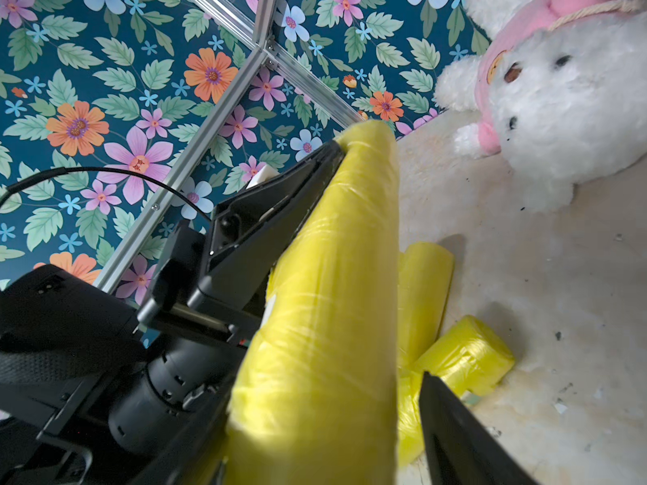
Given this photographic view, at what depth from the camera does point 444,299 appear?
29.4cm

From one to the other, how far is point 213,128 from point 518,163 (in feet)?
1.811

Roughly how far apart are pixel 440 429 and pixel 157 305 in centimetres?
10.1

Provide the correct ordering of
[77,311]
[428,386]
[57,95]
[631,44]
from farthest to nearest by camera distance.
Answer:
[57,95]
[631,44]
[77,311]
[428,386]

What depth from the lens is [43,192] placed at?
50.2 centimetres

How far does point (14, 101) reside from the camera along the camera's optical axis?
0.487 metres

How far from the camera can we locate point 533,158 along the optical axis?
213 mm

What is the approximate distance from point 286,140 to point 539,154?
1.819ft

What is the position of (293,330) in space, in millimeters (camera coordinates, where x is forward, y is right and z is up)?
(70, -7, -21)

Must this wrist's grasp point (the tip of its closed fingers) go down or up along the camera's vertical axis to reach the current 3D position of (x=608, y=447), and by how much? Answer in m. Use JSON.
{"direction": "down", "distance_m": 0.061}

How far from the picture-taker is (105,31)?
1.755 feet

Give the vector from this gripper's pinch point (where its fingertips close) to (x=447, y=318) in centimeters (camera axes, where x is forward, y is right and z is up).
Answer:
(19.4, 12.7, -2.6)

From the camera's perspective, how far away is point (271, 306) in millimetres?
82

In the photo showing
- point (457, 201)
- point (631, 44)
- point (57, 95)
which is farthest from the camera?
point (57, 95)

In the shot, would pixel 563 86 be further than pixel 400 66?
No

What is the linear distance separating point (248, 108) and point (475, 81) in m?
0.482

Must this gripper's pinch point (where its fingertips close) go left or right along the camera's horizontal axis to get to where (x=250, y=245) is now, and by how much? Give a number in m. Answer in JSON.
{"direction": "left", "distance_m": 0.033}

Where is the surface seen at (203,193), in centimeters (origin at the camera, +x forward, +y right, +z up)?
(59.7, -26.3, 10.2)

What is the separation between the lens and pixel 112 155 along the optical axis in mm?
540

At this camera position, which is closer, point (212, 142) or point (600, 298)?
point (600, 298)

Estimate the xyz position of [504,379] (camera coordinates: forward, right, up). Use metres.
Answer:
(0.218, 0.144, -0.102)

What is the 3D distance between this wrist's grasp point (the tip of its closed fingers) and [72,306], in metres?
0.139

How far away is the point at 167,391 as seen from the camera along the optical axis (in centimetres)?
13.9

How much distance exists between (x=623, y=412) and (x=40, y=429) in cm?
32.5

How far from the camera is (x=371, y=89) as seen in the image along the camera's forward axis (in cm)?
61.3

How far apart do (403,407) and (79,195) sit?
0.645 m

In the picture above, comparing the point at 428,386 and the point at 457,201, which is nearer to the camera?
the point at 428,386
